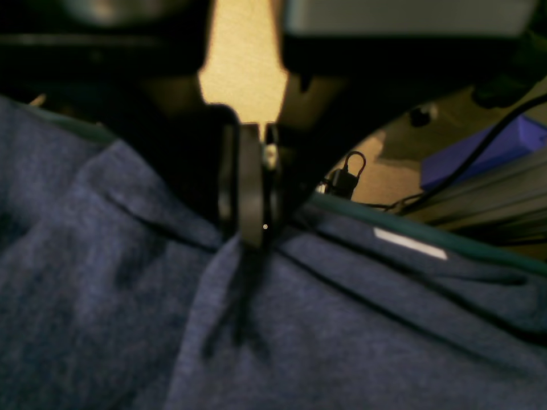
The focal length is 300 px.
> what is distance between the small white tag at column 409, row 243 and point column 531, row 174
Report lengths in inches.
10.1
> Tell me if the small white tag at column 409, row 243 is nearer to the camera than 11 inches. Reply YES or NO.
YES.
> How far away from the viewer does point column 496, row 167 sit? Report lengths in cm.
35.9
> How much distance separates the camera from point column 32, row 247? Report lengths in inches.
3.7
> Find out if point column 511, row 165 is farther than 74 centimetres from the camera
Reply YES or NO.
NO.
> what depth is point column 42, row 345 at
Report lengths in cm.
8.8
